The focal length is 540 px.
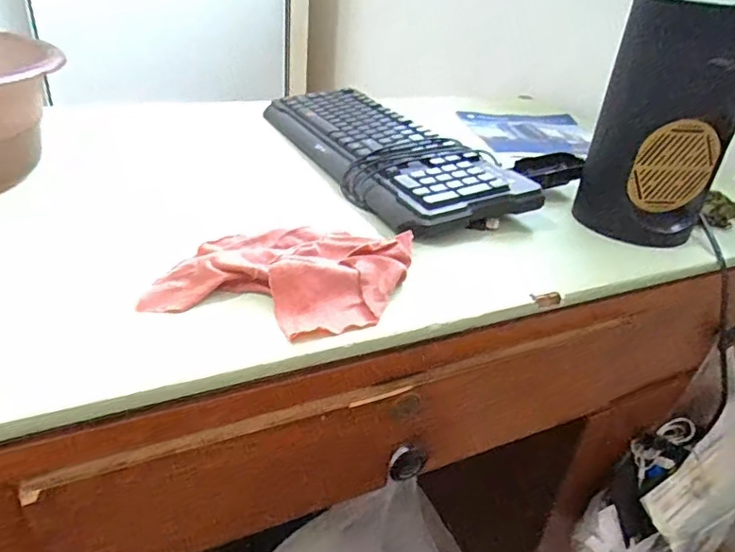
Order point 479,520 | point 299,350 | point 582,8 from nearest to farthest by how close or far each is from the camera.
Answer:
point 299,350 < point 479,520 < point 582,8

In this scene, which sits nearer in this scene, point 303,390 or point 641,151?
point 303,390

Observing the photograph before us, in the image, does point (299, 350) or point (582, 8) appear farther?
point (582, 8)

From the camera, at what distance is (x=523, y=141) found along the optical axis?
81.5 centimetres

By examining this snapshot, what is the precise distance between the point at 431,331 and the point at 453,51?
53.24 inches

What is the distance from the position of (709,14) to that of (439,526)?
873mm

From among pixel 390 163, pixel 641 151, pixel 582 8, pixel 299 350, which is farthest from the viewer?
pixel 582 8

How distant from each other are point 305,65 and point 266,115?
1.144 m

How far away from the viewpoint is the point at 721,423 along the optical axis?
0.642 m

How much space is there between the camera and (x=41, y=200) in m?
0.591

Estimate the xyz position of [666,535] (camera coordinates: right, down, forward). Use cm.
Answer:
(34.3, 29.7, 62.1)

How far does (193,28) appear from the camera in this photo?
1.793 m

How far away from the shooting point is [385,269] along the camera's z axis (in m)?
0.416

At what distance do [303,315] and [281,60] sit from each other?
1646 millimetres

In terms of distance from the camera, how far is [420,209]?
19.49 inches

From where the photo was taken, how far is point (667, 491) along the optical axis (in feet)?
2.042

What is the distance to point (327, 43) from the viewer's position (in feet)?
6.173

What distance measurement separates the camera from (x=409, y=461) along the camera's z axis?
44.9 centimetres

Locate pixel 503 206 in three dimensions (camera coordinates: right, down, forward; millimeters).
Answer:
(131, -67, 524)

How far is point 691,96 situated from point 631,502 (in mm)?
478

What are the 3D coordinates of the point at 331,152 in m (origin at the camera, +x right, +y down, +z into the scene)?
(-0.043, -0.145, 0.638)

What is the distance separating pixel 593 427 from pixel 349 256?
0.413 meters
